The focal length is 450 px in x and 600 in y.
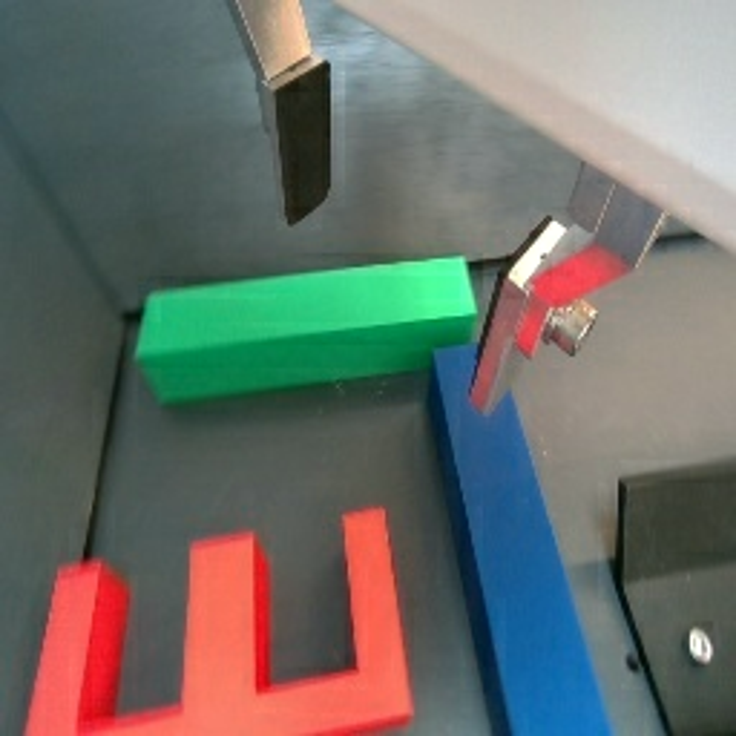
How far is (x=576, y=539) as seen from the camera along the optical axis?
0.238m

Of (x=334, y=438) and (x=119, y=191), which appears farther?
(x=119, y=191)

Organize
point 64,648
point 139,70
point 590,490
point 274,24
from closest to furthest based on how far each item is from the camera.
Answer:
point 274,24, point 64,648, point 590,490, point 139,70

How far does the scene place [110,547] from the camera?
245 millimetres

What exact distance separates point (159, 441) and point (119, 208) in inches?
5.00

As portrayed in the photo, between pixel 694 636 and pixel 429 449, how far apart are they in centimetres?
13.9

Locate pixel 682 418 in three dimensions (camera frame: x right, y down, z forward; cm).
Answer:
(19.4, 2.1, 26.8)

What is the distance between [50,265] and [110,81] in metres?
0.100

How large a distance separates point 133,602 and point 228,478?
6.7 centimetres

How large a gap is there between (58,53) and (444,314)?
280 mm

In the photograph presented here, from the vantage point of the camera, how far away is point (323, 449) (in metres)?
0.267

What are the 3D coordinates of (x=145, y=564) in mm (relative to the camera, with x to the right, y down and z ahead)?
(-115, 78, 240)

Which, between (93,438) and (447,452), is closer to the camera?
(447,452)

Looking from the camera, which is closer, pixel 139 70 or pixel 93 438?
pixel 93 438

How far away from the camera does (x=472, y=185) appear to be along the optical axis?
12.36 inches

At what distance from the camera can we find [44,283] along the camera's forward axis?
0.274 metres

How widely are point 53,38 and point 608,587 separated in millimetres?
411

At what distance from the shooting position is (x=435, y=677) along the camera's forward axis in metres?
0.211

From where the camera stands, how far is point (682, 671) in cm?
20.2

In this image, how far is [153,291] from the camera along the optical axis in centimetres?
31.2

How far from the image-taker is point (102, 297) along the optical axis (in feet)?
0.992

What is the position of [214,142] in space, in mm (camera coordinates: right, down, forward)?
(-98, -116, 303)

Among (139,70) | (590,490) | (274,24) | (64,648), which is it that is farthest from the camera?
(139,70)
